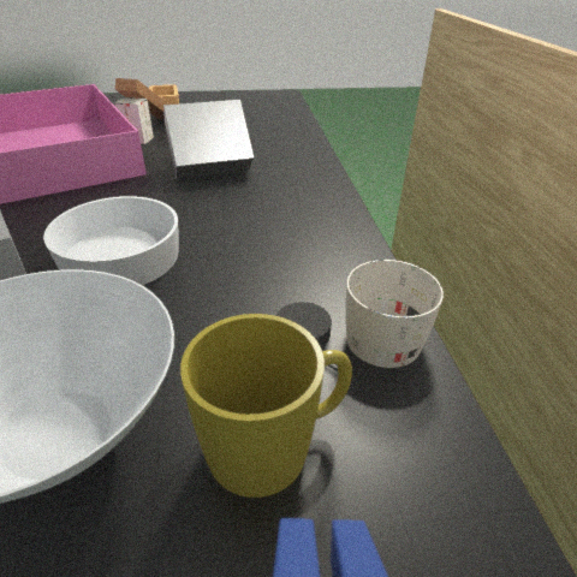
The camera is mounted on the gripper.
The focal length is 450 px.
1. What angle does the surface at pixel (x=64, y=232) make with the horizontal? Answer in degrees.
approx. 83 degrees
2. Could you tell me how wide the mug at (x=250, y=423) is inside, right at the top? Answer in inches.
approx. 3.2 in
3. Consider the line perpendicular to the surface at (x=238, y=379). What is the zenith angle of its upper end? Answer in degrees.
approx. 85 degrees
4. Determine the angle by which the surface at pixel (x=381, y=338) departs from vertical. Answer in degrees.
approx. 4 degrees
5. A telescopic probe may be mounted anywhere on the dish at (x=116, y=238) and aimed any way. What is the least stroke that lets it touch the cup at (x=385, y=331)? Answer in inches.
approx. 8.4 in
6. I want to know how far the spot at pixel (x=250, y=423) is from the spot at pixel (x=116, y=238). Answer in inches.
approx. 15.9 in
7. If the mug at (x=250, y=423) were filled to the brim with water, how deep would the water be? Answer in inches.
approx. 3.8 in
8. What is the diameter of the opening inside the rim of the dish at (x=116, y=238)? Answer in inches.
approx. 5.5 in
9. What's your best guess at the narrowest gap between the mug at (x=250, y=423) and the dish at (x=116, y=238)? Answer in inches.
approx. 7.8 in
